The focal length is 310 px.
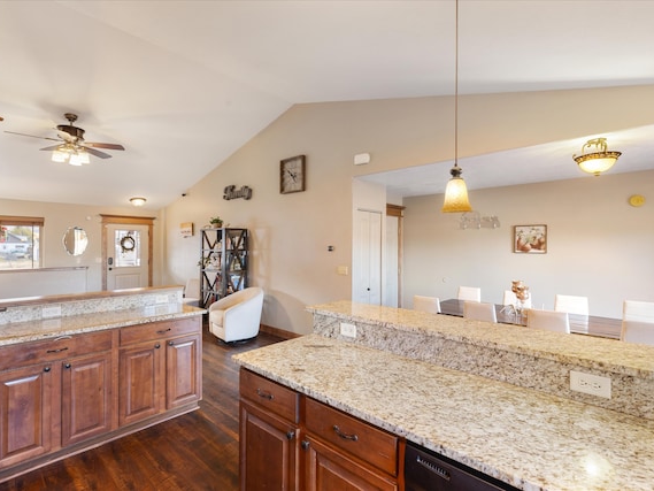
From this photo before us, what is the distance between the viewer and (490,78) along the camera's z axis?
274 cm

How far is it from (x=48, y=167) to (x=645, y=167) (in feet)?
30.1

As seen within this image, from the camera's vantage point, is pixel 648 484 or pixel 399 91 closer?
pixel 648 484

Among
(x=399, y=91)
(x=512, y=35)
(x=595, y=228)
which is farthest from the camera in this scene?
(x=595, y=228)

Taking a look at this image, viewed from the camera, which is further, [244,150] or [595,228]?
[244,150]

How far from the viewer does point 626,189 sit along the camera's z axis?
426 centimetres

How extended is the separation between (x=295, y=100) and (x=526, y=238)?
14.1ft

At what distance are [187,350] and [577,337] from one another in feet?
9.24

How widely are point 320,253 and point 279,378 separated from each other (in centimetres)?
328

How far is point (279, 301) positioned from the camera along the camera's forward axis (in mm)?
5275

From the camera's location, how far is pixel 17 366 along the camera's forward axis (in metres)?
2.02

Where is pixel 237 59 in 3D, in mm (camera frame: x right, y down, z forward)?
(-904, -1884, 3194)

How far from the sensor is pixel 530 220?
511 cm

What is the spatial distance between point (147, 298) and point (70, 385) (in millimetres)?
932

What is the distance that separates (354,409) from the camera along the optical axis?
1.18 m

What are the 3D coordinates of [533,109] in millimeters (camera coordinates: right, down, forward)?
(1953, -1277, 2915)

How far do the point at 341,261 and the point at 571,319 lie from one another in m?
2.72

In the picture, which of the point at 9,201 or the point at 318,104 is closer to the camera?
the point at 318,104

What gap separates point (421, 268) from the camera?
643 centimetres

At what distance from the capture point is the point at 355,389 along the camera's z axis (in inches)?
52.1

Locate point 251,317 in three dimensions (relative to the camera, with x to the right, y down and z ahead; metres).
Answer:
(-1.17, 1.12, 4.88)

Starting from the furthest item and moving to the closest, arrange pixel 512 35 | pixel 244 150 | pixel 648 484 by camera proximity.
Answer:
pixel 244 150 > pixel 512 35 > pixel 648 484

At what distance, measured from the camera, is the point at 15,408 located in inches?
79.5
